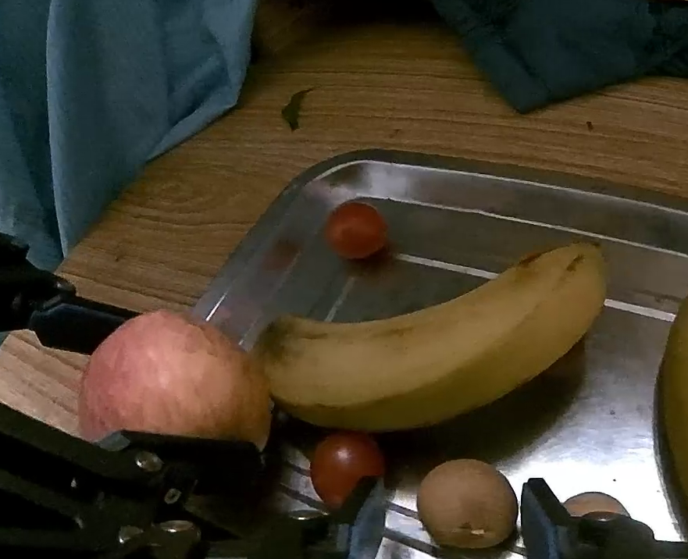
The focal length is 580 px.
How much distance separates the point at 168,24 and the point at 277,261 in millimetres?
210

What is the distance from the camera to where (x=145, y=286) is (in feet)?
0.958

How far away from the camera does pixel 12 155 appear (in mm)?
307

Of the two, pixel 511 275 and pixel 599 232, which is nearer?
pixel 511 275

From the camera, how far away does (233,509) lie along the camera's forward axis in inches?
7.58

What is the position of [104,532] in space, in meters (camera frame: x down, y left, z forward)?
(0.047, 0.049, 0.100)

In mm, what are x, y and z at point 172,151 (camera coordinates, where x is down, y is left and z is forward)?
(-87, 118, 379)

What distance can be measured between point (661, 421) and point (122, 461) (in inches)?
6.41

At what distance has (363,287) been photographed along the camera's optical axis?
0.248 meters

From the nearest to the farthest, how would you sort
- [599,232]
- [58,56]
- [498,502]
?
[498,502]
[599,232]
[58,56]

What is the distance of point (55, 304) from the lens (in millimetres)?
172

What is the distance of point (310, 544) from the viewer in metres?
0.096

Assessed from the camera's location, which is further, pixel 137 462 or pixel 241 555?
pixel 137 462

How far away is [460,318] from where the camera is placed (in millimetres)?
162

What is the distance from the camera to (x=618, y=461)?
0.166 metres

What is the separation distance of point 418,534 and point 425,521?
1.9 cm

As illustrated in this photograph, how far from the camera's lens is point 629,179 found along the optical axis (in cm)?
24.7

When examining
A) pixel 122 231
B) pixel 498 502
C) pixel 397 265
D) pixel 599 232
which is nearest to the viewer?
pixel 498 502

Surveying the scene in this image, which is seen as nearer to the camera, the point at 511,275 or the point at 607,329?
the point at 511,275

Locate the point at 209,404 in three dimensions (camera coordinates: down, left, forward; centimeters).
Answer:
(3.4, 3.9, 16.1)

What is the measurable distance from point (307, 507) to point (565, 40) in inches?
10.41

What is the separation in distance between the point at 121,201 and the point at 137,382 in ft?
0.756

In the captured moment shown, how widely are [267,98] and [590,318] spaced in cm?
29.0
